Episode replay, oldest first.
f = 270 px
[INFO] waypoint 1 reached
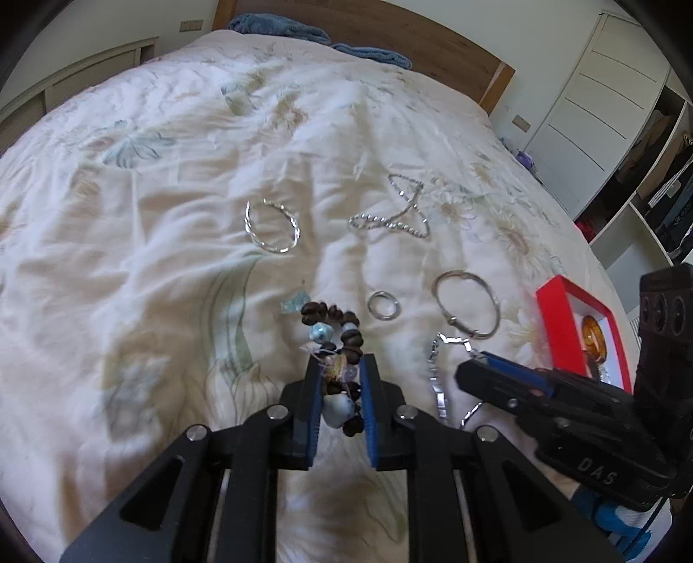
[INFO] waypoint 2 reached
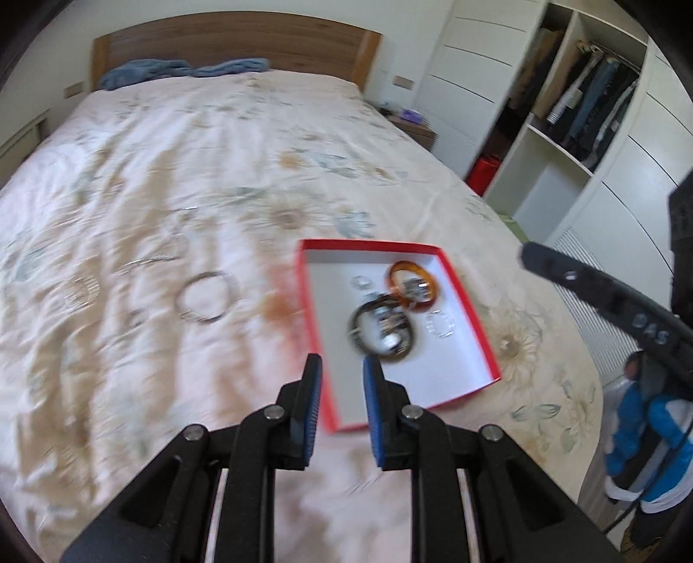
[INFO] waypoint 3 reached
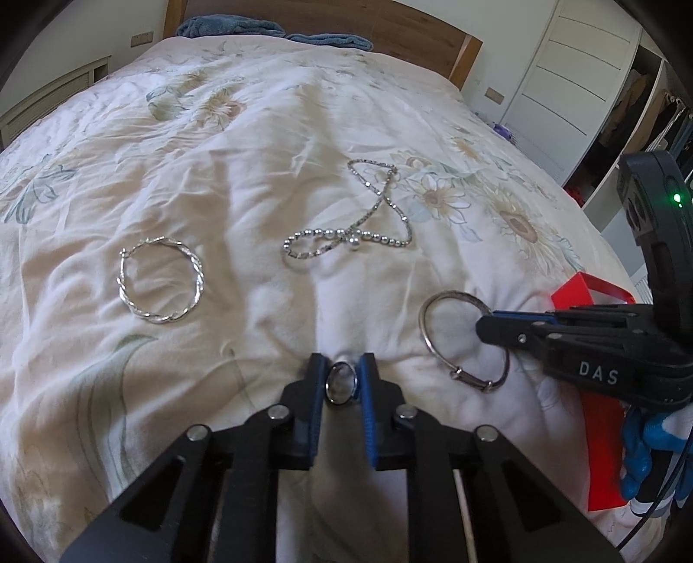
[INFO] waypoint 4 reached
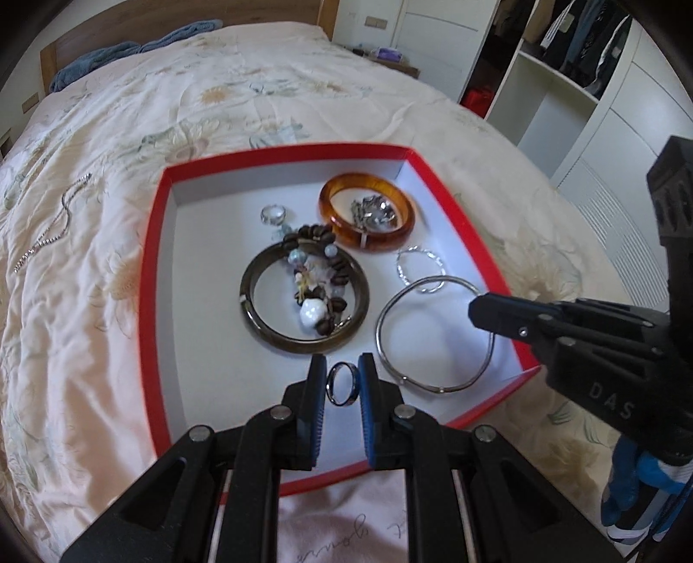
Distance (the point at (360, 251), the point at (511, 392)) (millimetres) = 134
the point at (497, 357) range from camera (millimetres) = 155
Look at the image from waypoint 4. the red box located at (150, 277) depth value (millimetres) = 115
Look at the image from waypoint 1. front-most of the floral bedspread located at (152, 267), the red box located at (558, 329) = floral bedspread
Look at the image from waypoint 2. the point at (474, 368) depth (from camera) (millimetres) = 293
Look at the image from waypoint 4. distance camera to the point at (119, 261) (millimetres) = 141
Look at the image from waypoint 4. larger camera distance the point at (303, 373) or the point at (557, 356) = point at (303, 373)
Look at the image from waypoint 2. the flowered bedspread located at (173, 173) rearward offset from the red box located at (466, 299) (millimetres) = 59
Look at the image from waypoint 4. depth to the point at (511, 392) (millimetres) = 119
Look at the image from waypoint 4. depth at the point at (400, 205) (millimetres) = 206
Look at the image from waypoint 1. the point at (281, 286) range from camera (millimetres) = 151
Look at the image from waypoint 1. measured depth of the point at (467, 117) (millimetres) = 936
